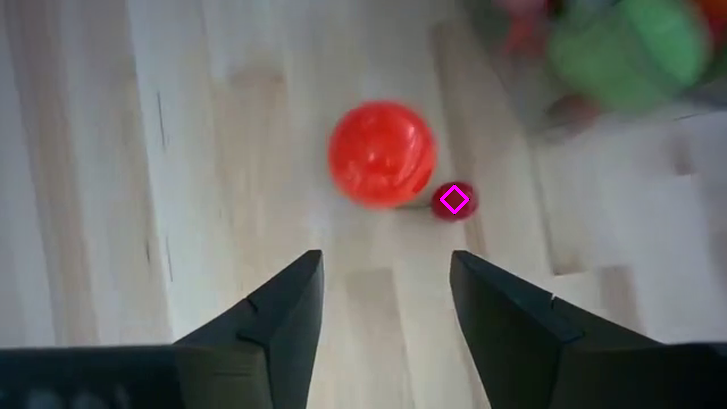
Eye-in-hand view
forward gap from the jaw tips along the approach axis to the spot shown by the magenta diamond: 8.6 cm
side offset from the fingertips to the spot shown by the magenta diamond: 3.7 cm right
